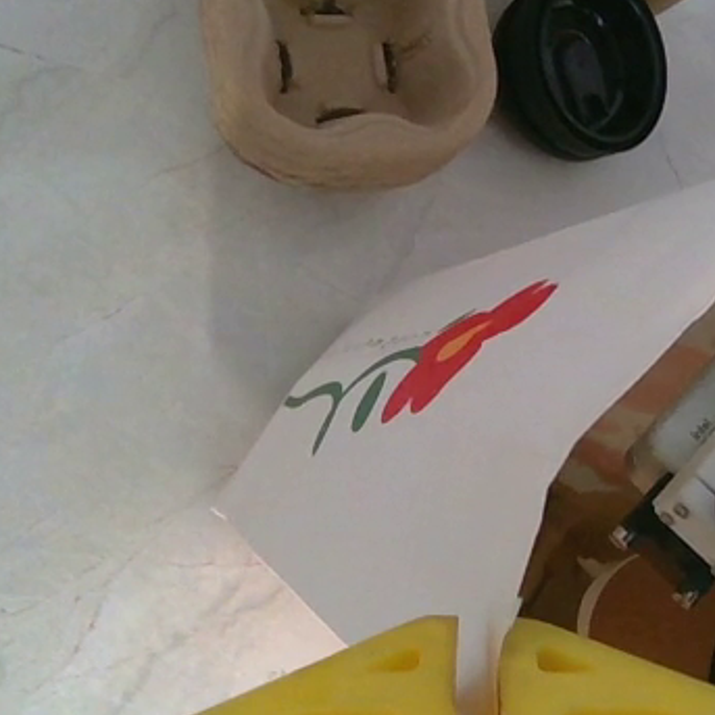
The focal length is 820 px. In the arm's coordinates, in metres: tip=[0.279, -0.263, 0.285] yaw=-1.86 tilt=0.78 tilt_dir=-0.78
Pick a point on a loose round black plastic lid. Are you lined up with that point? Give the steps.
Loose round black plastic lid: at (584, 34)
Spot straight below the gripper: (349, 618)
Gap right in the picture ≈ 0.167 m
Gap up in the picture ≈ 0.257 m
Picture right, in the arm's axes = (cos(yaw), sin(yaw)) = (cos(-1.86), sin(-1.86)) = (-0.285, -0.958)
Picture up, in the arm's axes = (-sin(yaw), cos(yaw)) = (0.958, -0.285)
Move = gap right * picture right + gap up * picture up = 0.167 * (-0.285, -0.958) + 0.257 * (0.958, -0.285) = (0.199, -0.233) m
Target = tip + move = (0.279, -0.263) + (0.199, -0.233) = (0.478, -0.496) m
Length of the move = sqrt(0.199^2 + (-0.233)^2) = 0.306 m
Lined up (within 0.02 m)? 0.306 >= 0.02, so no
